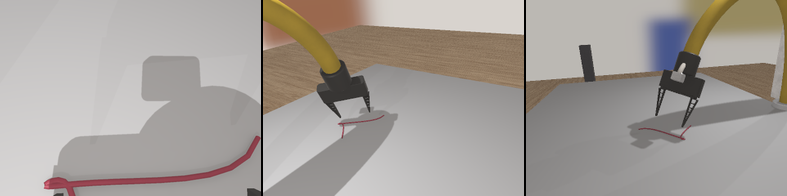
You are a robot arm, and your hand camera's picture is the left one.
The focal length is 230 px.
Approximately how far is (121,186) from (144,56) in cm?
10.9

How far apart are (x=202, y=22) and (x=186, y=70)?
6.0 cm

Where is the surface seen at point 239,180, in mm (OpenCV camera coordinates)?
(78, 59, 165)

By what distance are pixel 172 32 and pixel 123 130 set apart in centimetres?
10.7

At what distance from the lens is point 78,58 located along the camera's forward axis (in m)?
0.20

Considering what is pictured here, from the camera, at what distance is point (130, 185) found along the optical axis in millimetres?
157

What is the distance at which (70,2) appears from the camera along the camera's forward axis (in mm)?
222

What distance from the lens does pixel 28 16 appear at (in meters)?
0.21

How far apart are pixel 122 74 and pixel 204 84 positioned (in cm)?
7.0

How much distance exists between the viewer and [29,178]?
0.502 feet

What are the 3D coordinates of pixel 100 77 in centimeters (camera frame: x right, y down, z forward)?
(-2.5, -1.7, 19.0)

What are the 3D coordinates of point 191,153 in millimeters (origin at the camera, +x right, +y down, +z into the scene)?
(45, 41, 171)

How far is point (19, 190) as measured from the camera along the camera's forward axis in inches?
5.88

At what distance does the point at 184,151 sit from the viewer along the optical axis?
0.17 metres

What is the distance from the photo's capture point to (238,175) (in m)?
0.17

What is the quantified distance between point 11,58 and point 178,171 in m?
0.16

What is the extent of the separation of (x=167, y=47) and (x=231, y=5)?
0.311 feet

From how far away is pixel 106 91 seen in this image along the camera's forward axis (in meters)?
0.19
